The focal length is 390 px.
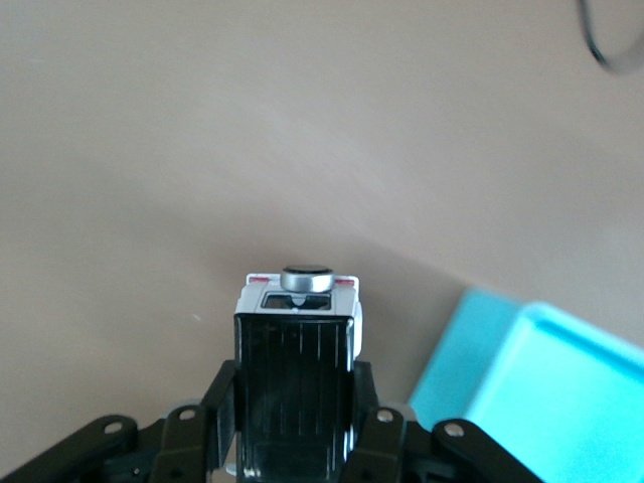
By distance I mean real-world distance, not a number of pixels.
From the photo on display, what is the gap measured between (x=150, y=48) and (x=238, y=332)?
0.264 metres

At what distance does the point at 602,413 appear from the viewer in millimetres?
340

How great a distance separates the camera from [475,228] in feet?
1.063

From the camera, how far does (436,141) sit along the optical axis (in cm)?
31.6

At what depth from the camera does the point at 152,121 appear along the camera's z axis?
0.308 metres

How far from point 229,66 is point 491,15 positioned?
212mm

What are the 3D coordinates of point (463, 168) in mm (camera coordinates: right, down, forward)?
(114, -61, 319)

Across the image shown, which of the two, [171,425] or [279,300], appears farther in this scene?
[279,300]

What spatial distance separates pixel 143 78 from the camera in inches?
12.01

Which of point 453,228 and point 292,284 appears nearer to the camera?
point 292,284

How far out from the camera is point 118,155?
1.017 feet

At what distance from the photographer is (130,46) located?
0.992 feet

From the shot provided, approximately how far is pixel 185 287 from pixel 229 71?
177 mm

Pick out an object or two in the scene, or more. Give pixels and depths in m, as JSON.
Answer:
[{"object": "white jeep toy", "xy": [299, 343], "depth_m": 0.147}]

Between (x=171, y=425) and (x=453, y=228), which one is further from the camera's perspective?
(x=453, y=228)

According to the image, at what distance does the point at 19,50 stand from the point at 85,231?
147 mm

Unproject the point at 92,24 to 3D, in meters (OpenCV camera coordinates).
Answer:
(-0.181, -0.170, 0.300)

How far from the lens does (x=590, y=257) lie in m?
0.329
